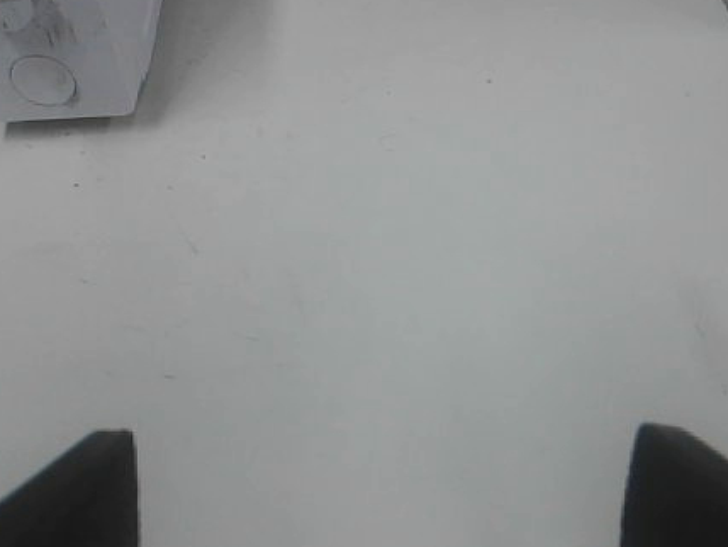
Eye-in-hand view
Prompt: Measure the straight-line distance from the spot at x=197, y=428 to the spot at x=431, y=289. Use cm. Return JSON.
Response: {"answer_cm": 13.8}

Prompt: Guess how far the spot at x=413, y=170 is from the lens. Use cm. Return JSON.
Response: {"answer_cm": 50.1}

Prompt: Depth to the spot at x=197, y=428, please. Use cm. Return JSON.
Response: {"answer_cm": 39.8}

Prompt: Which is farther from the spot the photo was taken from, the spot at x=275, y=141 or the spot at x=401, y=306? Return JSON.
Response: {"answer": "spot at x=275, y=141"}

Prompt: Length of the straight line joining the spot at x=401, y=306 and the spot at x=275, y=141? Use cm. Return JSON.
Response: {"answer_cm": 14.9}

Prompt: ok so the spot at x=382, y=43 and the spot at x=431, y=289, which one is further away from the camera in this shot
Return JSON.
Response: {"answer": "spot at x=382, y=43"}

